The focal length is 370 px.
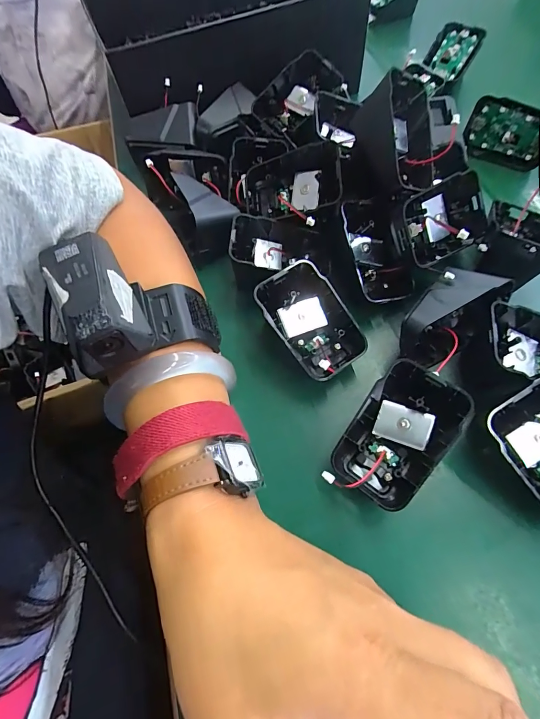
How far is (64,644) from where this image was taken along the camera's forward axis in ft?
0.554

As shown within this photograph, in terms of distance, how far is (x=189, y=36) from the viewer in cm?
28.7

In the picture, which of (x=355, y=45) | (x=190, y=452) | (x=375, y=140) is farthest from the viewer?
(x=355, y=45)

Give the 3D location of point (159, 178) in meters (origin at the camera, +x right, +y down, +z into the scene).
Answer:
(-0.082, -0.135, 0.274)

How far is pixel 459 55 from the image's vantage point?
37.0 cm

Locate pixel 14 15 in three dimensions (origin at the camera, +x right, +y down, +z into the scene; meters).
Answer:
(-0.404, -0.545, 0.581)

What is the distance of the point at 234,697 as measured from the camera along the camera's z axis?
110 mm

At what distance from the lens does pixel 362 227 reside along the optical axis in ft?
0.810

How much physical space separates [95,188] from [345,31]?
0.956 ft

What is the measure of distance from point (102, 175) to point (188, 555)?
19.4 centimetres

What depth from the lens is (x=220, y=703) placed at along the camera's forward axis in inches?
4.32

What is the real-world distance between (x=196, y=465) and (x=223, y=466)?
0.011 m

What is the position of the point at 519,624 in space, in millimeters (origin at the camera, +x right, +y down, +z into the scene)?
(117, 124, 172)

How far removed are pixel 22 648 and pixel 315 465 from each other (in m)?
0.150

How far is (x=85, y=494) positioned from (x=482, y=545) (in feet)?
0.909

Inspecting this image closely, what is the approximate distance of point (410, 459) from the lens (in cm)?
19.9

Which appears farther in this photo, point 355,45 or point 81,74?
point 81,74

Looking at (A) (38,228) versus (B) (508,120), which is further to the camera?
(B) (508,120)

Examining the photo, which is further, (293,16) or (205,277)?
(293,16)

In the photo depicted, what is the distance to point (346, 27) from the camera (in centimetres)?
32.7

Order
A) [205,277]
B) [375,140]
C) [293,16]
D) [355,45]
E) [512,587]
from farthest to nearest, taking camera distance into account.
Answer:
[355,45] > [293,16] > [205,277] > [375,140] > [512,587]

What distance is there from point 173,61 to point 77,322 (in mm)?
294

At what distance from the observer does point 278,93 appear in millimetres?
301
